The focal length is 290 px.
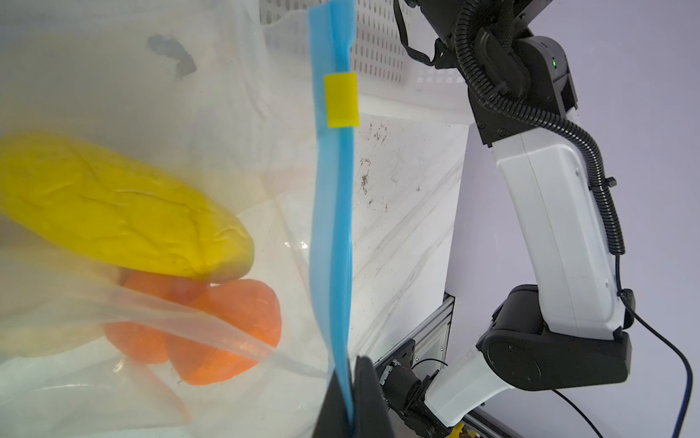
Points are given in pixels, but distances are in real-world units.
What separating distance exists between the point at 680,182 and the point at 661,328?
9.85 inches

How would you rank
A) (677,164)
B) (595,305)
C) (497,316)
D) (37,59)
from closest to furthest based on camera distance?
(37,59) < (595,305) < (497,316) < (677,164)

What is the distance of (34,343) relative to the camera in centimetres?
19.1

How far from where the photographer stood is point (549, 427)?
71.0cm

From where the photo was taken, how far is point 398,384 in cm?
54.0

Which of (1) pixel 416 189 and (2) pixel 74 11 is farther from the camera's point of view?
(1) pixel 416 189

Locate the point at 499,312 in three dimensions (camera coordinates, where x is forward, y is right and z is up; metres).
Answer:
(0.326, 0.169, -0.099)

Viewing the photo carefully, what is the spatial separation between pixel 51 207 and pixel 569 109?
33.0 cm

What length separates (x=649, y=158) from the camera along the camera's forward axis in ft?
1.62

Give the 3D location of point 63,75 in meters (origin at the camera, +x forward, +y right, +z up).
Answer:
(0.174, -0.174, 0.081)

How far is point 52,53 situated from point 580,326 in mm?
414

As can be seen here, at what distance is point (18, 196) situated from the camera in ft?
0.42

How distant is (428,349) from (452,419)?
0.34 m

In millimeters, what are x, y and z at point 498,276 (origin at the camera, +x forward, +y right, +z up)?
(705, 363, -131)

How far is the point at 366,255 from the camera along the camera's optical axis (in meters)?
0.45

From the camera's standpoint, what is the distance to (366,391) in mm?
78

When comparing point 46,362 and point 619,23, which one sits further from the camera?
point 619,23

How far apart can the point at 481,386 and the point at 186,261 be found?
1.151 ft

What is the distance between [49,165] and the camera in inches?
5.21

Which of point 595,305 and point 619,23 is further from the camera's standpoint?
point 619,23

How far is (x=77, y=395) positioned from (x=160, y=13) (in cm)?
26.6

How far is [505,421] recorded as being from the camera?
78.5cm

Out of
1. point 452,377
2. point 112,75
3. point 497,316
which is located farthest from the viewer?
point 452,377
